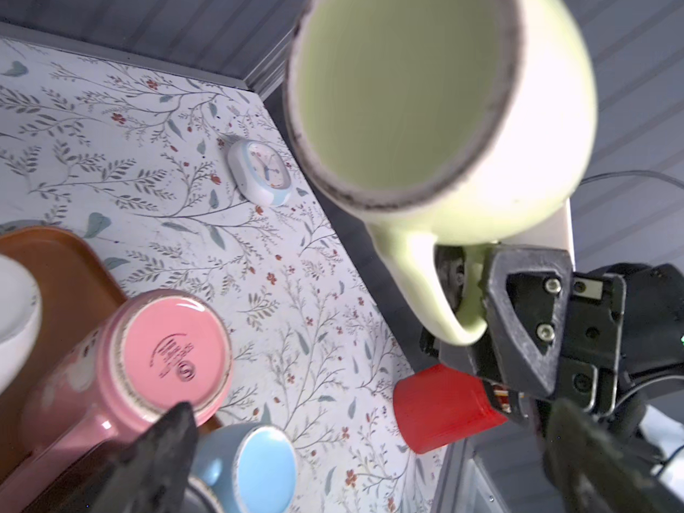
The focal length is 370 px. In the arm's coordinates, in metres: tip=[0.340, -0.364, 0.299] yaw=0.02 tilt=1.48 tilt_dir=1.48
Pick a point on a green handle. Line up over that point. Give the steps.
Green handle: at (402, 247)
Where the gripper would land: below the image
Error right in the image ≈ -0.022 m
Error up in the image ≈ 0.021 m
Image right, in the arm's axes = (cos(yaw), sin(yaw)) = (cos(0.02), sin(0.02)) = (1.000, 0.020)
Image up, in the arm's axes = (-sin(yaw), cos(yaw)) = (-0.020, 1.000)
Move = error right * image right + error up * image up = -0.022 * (1.000, 0.020) + 0.021 * (-0.020, 1.000) = (-0.022, 0.021) m
Goal = tip + move = (0.340, -0.364) + (-0.022, 0.021) = (0.318, -0.343) m
Length of the move = sqrt((-0.022)^2 + 0.021^2) = 0.030 m
Lined up before the move (within 0.02 m)? 0.030 >= 0.02, so no
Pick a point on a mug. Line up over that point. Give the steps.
Mug: at (442, 91)
Where the gripper would land: below the image
Error right in the image ≈ -0.043 m
Error up in the image ≈ 0.027 m
Image right, in the arm's axes = (cos(yaw), sin(yaw)) = (cos(0.02), sin(0.02)) = (1.000, 0.020)
Image up, in the arm's axes = (-sin(yaw), cos(yaw)) = (-0.020, 1.000)
Move = error right * image right + error up * image up = -0.043 * (1.000, 0.020) + 0.027 * (-0.020, 1.000) = (-0.044, 0.026) m
Goal = tip + move = (0.340, -0.364) + (-0.044, 0.026) = (0.296, -0.338) m
Length of the move = sqrt((-0.044)^2 + 0.026^2) = 0.051 m
Lined up before the move (within 0.02 m)? 0.051 >= 0.02, so no
